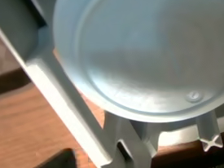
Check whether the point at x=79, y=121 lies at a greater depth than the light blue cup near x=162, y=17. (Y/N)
Y
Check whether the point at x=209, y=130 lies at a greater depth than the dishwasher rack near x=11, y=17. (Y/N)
Y
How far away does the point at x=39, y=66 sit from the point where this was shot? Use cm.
11.3 cm
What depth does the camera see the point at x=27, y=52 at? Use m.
0.113 m
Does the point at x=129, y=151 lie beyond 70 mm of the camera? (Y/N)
Y
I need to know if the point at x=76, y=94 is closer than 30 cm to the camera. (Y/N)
Y
